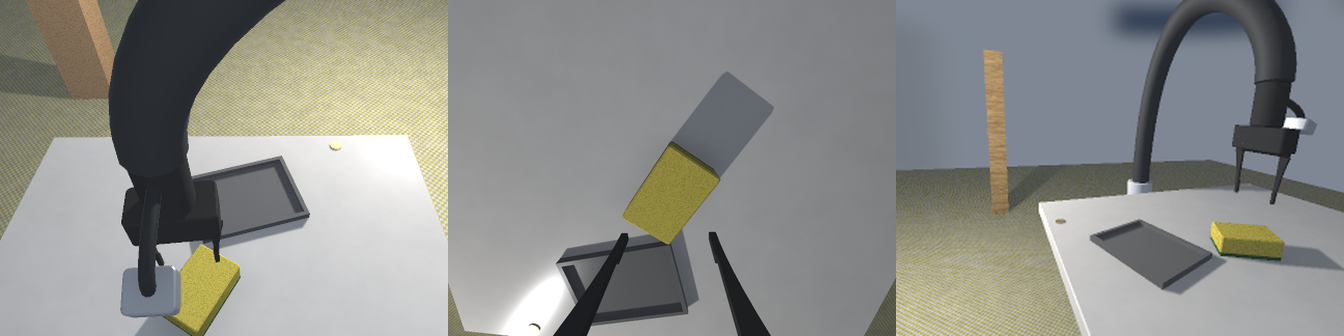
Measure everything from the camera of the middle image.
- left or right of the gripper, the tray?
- Left
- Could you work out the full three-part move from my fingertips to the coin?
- 27.0 cm left / 29.9 cm down / 11.4 cm forward
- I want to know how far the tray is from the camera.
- 30.2 cm
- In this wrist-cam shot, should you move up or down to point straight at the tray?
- Down
